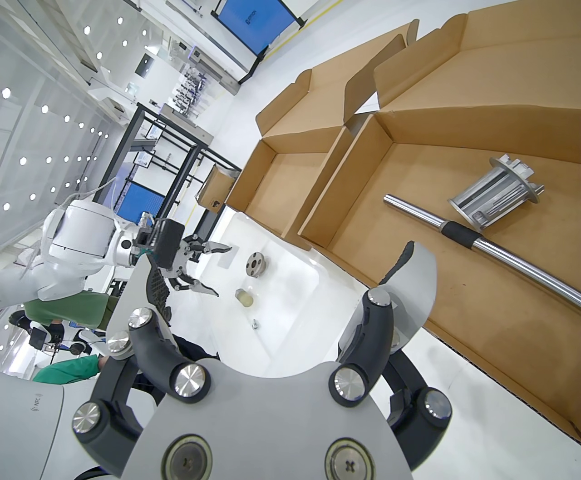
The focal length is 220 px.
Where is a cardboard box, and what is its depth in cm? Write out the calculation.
Location: (216, 187)
Edge pixels: (205, 207), (226, 169)
Size in the image = sqrt((226 - 205)^2 + (207 - 169)^2) = 43 px
Actual size: about 29.2 cm
Distance from the camera = focal length * actual size / size in the image = 220 * 29.2 / 43 = 149.4 cm
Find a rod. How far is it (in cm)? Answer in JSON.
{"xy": [456, 232], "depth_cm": 21.3}
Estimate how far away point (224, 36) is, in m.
3.540
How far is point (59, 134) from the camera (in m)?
4.216
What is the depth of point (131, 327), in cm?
7.3
